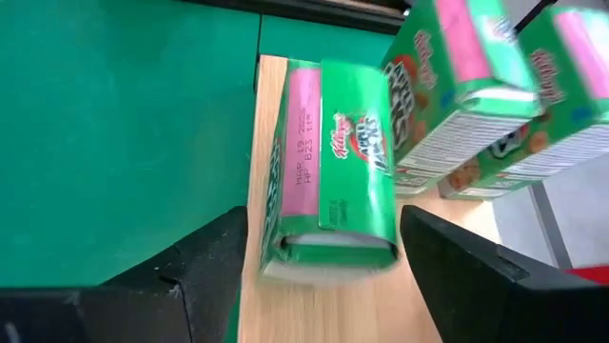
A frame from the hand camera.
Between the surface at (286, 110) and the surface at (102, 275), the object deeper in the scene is the surface at (102, 275).
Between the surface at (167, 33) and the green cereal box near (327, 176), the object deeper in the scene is the surface at (167, 33).
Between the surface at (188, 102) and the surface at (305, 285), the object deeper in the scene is the surface at (188, 102).
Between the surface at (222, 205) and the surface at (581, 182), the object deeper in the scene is the surface at (581, 182).
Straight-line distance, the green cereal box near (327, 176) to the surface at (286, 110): 3 centimeters.
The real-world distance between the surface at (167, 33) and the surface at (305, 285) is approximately 27 centimeters.
